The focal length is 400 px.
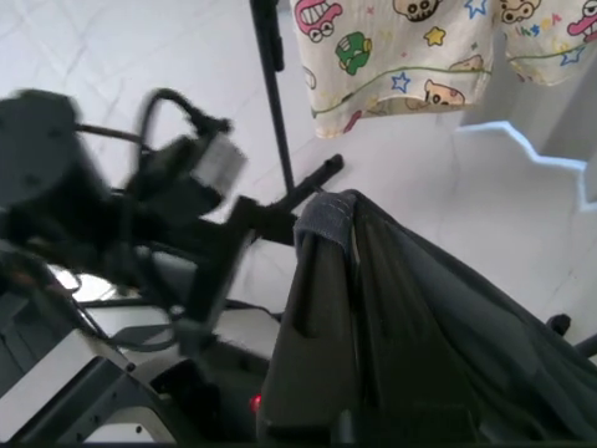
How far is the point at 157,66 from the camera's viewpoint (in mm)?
1506

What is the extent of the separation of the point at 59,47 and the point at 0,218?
5.622 feet

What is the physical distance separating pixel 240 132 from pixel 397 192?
21.21 inches

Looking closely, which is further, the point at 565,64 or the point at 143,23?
the point at 143,23

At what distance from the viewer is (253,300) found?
102.8 centimetres

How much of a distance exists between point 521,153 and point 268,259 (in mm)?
784

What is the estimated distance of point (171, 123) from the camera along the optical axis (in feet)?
4.427

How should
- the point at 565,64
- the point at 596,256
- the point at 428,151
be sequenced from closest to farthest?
the point at 565,64 < the point at 596,256 < the point at 428,151

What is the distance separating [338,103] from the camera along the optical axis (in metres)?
0.512

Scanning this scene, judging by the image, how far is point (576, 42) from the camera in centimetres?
43.2

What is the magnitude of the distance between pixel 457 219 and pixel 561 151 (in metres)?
0.351

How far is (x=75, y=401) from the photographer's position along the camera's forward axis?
0.482 meters

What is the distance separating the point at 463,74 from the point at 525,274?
663 millimetres

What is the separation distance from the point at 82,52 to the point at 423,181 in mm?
1371

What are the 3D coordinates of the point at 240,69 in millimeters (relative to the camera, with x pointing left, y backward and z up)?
(207, -1462, 560)

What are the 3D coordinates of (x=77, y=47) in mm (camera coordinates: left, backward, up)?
(859, -1581, 686)

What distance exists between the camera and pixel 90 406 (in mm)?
491

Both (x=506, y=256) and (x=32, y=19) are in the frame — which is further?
(x=32, y=19)

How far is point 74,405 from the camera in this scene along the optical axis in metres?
0.482

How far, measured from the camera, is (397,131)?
1242 mm

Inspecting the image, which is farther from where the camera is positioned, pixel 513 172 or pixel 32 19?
pixel 32 19

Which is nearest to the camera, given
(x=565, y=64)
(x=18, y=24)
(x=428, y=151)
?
(x=565, y=64)

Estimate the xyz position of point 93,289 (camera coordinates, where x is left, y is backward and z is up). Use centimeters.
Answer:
(54.5, -108.7, -17.4)
